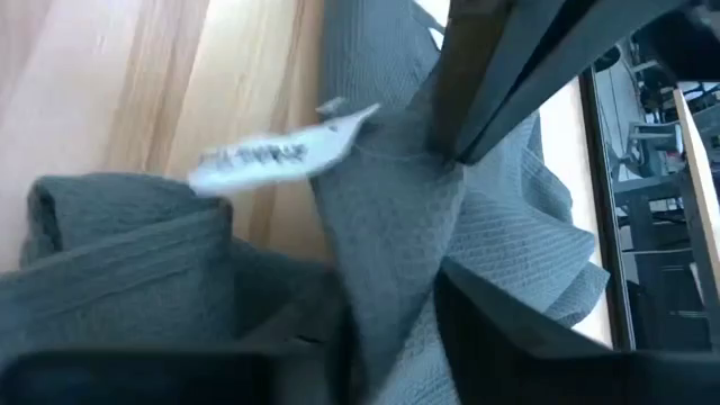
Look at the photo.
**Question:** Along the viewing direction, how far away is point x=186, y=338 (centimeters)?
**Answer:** 9.8cm

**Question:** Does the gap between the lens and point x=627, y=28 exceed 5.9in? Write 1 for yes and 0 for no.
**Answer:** 0

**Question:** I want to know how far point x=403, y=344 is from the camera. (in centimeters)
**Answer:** 8.9cm

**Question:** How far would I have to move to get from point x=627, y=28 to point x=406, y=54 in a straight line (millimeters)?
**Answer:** 171mm

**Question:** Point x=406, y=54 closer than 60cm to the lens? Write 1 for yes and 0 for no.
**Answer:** 1

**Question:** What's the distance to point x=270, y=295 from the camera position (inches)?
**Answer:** 4.9in

